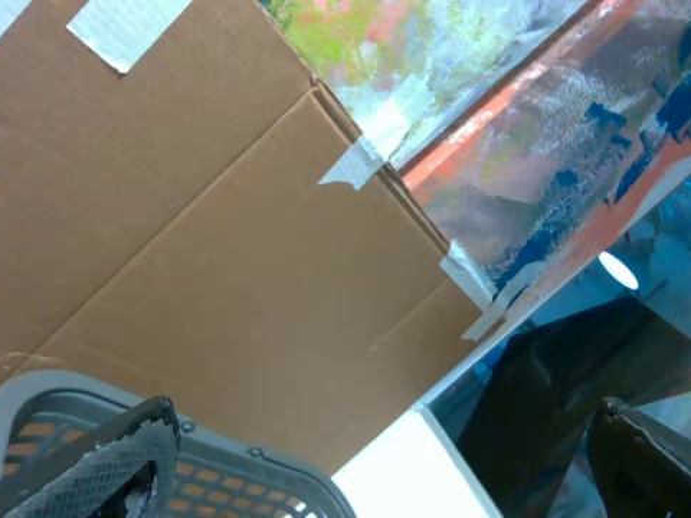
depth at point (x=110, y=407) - 418 mm
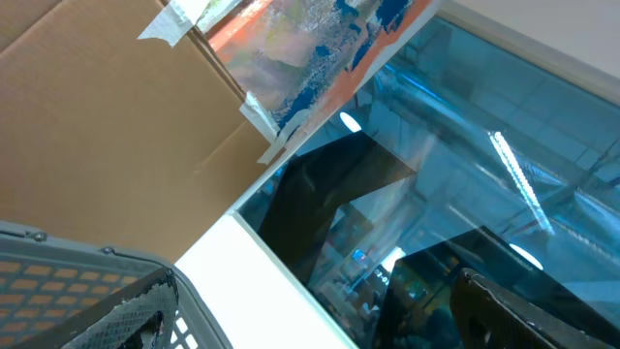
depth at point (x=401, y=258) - 792 mm
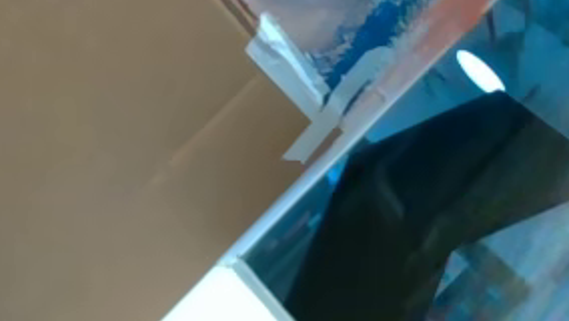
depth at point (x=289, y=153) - 844 mm
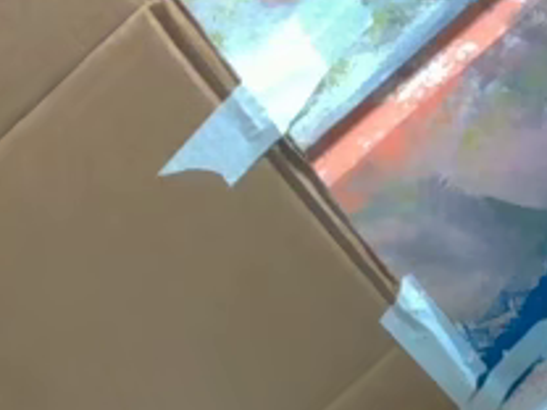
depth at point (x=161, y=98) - 509 mm
